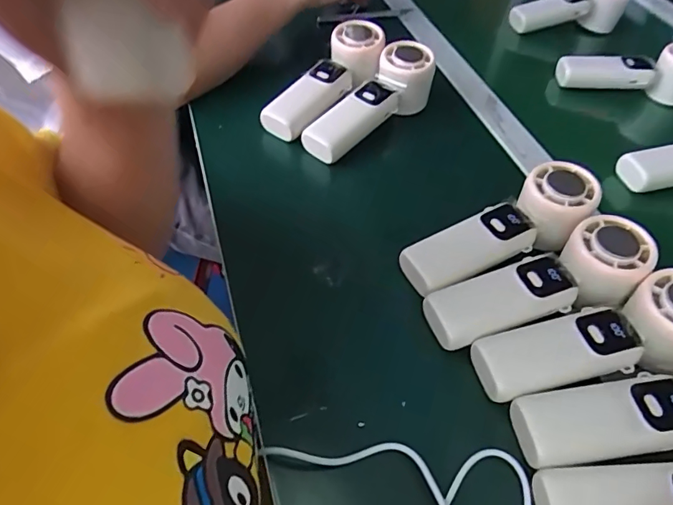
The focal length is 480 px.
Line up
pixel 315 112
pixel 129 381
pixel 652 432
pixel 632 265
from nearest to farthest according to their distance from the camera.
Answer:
pixel 129 381, pixel 652 432, pixel 632 265, pixel 315 112

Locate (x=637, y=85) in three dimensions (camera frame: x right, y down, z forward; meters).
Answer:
(0.365, -0.202, 0.580)

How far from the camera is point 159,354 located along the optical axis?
0.203 meters

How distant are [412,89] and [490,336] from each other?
27.9 cm

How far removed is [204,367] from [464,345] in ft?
0.605

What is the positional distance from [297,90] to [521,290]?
0.290m

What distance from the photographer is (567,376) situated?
306mm

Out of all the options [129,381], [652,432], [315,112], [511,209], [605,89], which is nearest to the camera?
[129,381]

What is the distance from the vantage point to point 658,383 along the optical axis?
29.5 centimetres

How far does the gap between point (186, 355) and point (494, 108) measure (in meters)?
0.459

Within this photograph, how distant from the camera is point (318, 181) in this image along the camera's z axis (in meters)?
0.474

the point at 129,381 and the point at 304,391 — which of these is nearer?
the point at 129,381

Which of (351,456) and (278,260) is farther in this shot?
(278,260)

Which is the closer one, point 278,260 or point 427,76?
point 278,260

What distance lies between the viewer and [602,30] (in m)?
0.730

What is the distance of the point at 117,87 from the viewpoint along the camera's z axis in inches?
7.21

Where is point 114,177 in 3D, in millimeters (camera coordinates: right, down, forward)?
(-121, -40, 259)

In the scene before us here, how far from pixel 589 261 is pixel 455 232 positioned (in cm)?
9.5

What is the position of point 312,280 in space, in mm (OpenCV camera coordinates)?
(-18, 22, 366)

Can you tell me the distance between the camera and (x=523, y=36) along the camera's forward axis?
694mm

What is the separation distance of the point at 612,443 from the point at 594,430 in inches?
0.43

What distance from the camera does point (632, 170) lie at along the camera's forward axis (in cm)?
47.4

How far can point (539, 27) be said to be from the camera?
2.267 ft
